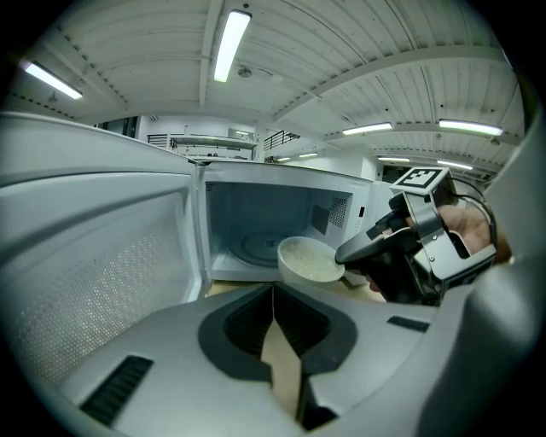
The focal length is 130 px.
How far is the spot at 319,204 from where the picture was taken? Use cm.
roughly 39.0cm

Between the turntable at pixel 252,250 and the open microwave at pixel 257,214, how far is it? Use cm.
roughly 18.0cm

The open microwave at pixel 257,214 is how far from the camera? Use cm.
roughly 49.2cm

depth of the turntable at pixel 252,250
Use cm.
roughly 34.4cm

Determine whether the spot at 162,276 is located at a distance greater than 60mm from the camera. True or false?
true

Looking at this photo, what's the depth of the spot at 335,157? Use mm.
roughly 4824mm

